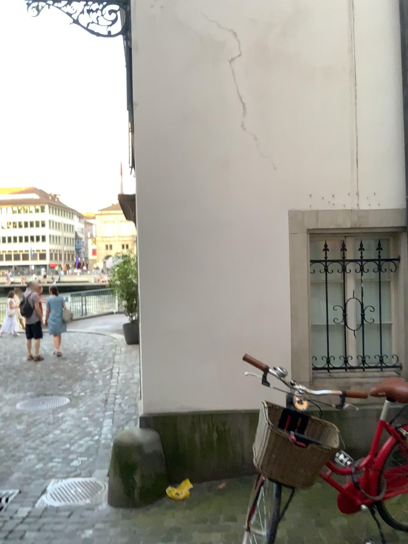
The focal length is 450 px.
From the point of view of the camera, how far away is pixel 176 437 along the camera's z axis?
3.59m

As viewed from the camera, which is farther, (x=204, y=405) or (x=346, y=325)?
(x=346, y=325)

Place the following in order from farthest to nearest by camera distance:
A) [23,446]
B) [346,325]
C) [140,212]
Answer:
[23,446] > [346,325] > [140,212]

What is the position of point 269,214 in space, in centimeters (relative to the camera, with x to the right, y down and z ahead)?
(53, -41, 363)

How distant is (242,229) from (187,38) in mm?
1577

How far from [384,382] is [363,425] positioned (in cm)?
132

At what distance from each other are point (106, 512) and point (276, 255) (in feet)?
7.35

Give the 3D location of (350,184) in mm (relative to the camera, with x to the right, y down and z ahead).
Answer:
(1185, -652, 3656)

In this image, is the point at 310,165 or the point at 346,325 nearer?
the point at 310,165

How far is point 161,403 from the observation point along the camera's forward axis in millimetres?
3611

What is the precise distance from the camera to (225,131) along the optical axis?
3615 mm

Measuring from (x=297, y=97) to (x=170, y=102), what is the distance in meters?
1.02

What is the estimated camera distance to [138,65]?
11.8ft

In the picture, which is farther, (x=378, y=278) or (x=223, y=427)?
(x=378, y=278)

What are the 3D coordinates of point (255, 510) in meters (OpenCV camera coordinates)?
(0.31, 1.47, 2.75)

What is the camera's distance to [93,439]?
4.59 metres

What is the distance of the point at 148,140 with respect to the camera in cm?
359

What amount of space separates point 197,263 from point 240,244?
14.6 inches

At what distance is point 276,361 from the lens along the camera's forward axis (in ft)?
12.0

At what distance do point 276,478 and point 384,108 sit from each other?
2.97m

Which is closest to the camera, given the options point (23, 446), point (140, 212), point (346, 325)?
point (140, 212)

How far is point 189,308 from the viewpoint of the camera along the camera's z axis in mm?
3629

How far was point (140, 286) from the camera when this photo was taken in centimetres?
361
